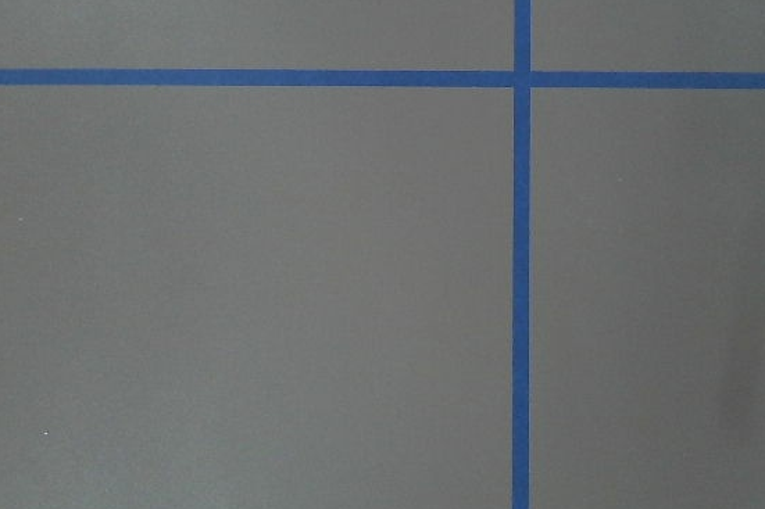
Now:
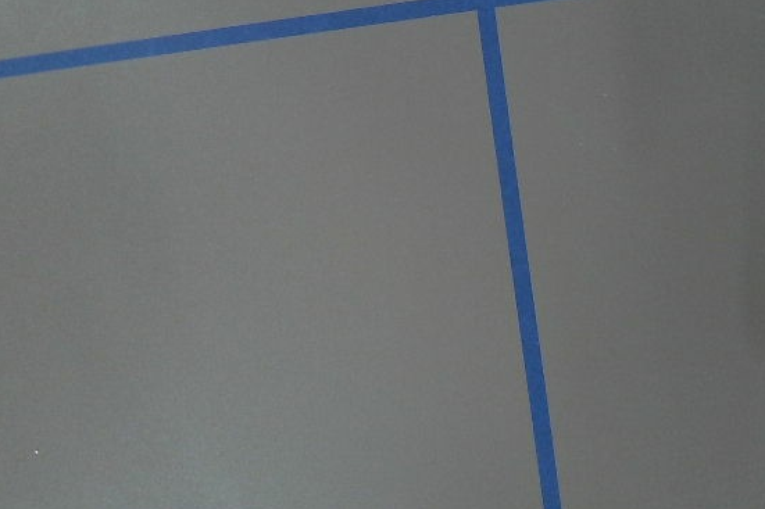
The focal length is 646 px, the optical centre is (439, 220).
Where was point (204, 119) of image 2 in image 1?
[254, 149]
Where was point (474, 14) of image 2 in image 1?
[510, 90]
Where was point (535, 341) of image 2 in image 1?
[524, 396]
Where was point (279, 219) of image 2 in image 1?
[307, 249]
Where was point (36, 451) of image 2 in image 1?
[47, 430]
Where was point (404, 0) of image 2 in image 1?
[450, 69]
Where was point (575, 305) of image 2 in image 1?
[566, 368]
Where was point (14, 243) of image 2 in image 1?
[62, 235]
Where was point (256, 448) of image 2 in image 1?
[251, 458]
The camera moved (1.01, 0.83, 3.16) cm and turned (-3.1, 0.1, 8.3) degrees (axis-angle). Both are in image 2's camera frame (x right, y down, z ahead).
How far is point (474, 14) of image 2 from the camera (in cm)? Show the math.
Same point in image 1: (510, 90)
Lens distortion: small
Corrected for the turn = (510, 90) rotated by (3.1, -0.1, -8.3) degrees = (487, 44)
Parallax in y = 44 - 14 = 30 px
Pixels from centre = 44 - 220 = -176 px
Depth = (focal length · move down - pixels from centre · move ahead) / parallax = (646 · 0.83 - (-176) · 3.16) / 30 = (536.18 - (-556.16)) / 30 = 1092.34 / 30 = 36.4 cm
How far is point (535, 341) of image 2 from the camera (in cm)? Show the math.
Same point in image 1: (524, 396)
Lens distortion: small
Corrected for the turn = (524, 396) rotated by (3.1, -0.1, -8.3) degrees = (543, 345)
Parallax in x = 543 - 535 = 8 px, too small to triangulate
Depth by eye ≈ 36.5 cm
